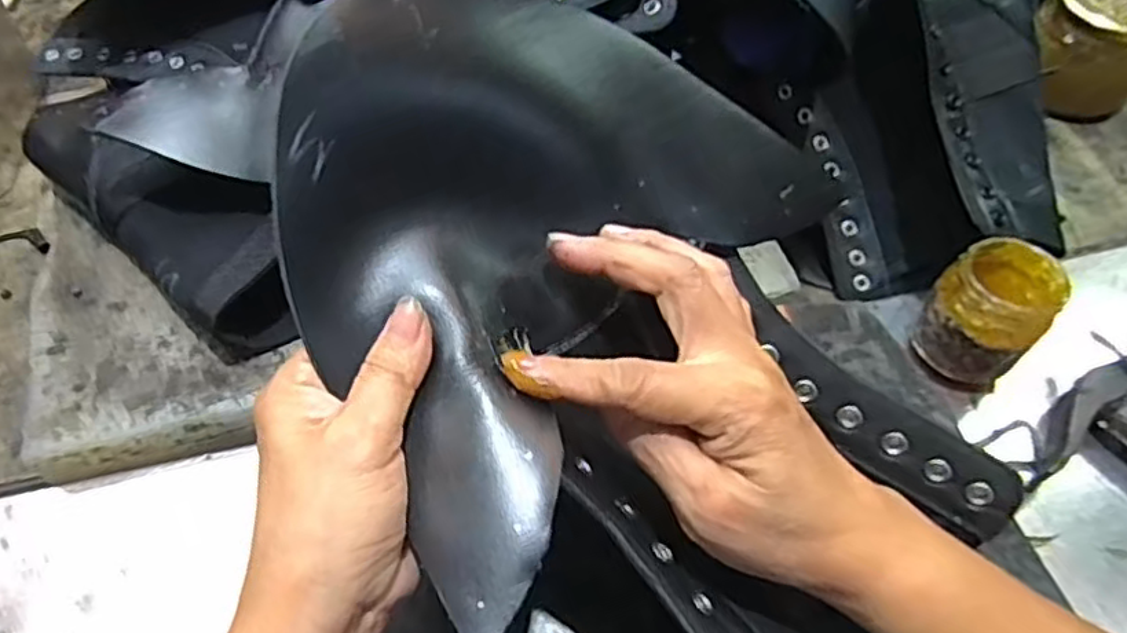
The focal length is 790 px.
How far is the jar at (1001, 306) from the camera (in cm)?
45.3
